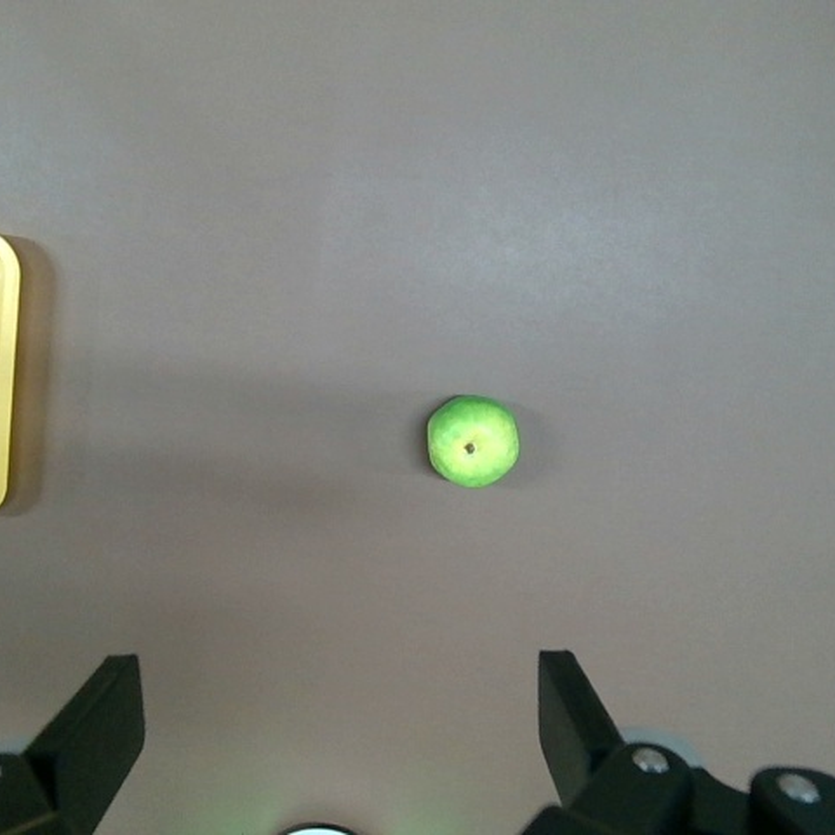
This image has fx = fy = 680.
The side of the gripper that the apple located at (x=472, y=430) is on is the right.
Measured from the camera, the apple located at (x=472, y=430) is 554 mm away.
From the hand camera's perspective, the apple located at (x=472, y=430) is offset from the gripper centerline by 6 mm up.
